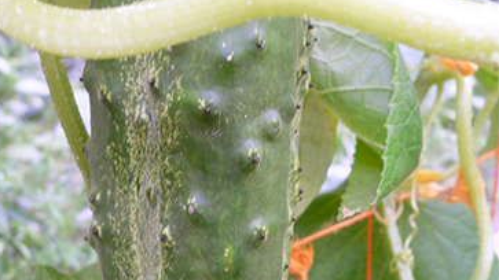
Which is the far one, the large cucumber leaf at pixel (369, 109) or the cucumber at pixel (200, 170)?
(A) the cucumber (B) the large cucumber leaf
(B) the large cucumber leaf
